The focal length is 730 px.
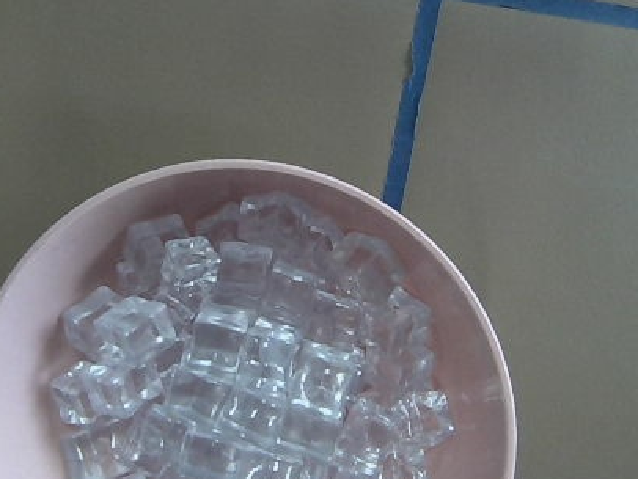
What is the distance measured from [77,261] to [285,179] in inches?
3.73

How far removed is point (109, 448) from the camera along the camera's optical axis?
0.319 metres

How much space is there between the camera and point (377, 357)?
1.043 ft

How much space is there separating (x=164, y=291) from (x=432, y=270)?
112mm

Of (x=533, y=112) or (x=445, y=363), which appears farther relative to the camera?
(x=533, y=112)

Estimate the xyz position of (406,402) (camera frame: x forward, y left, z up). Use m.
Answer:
(0.321, -0.038, -0.071)

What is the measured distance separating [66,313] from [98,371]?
0.029 metres

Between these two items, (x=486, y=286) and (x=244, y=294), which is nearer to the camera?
(x=244, y=294)

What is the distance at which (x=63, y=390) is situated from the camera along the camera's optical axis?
0.315 metres

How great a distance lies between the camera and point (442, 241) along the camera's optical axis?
35.8 centimetres

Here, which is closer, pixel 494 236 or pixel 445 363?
pixel 445 363

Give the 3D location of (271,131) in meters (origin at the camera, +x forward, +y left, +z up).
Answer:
(0.355, 0.024, 0.053)

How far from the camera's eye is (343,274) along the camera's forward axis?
313 mm

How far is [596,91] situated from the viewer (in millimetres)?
350

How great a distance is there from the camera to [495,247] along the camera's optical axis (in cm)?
35.8

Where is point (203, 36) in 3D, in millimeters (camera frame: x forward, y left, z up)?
(351, 57, 100)

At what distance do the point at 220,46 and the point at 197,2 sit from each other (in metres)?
0.025

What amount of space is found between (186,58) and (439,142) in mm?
131

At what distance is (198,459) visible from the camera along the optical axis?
1.014 feet

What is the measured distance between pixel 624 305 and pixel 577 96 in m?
0.104

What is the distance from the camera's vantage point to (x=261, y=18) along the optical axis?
0.350 meters
